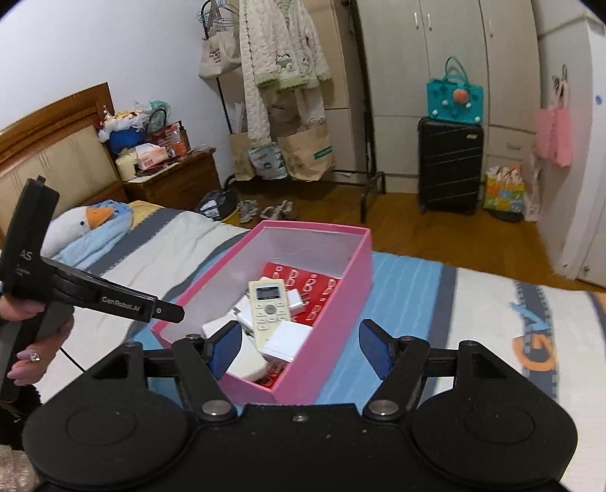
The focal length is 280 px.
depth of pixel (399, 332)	0.382 m.
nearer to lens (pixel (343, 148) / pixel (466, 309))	Pixel (466, 309).
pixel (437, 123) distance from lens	1.163 m.
